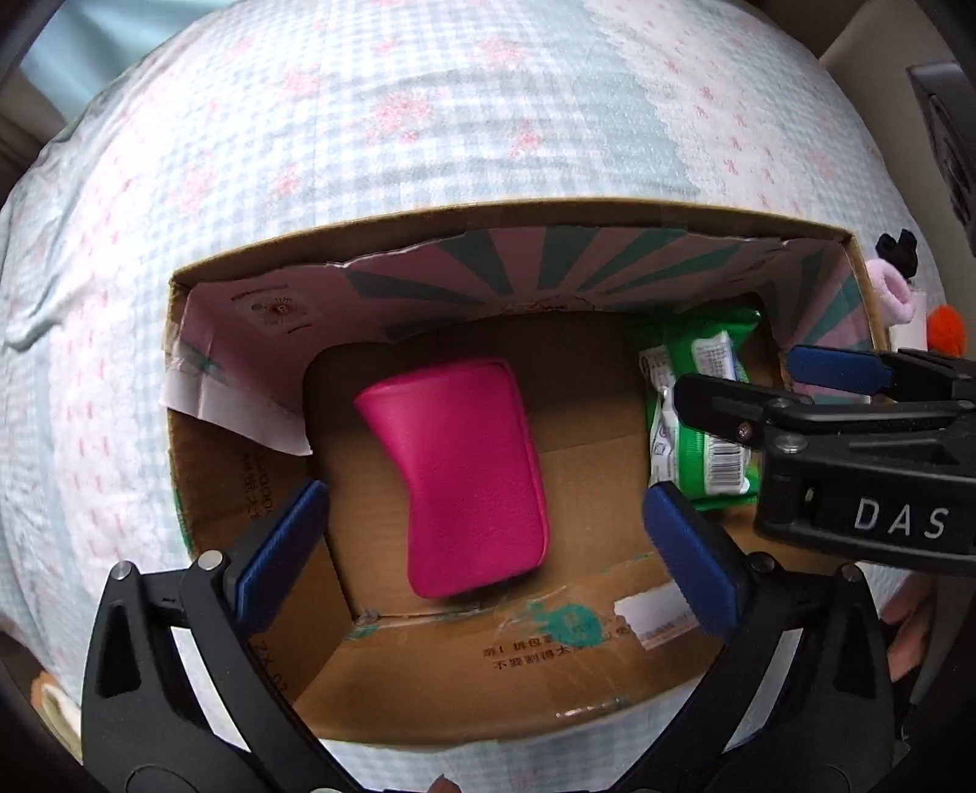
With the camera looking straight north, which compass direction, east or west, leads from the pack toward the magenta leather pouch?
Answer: west
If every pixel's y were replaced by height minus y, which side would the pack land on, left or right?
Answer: right
